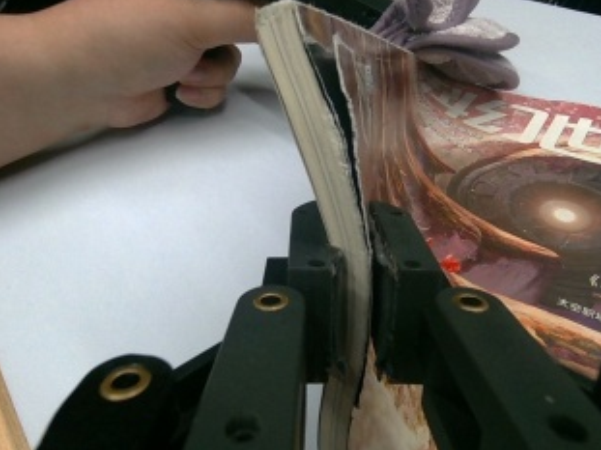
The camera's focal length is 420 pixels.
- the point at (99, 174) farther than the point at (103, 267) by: 0.048 m
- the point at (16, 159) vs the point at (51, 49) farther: the point at (16, 159)
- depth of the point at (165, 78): 0.229 m
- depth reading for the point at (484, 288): 0.160 m
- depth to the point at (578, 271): 0.163 m
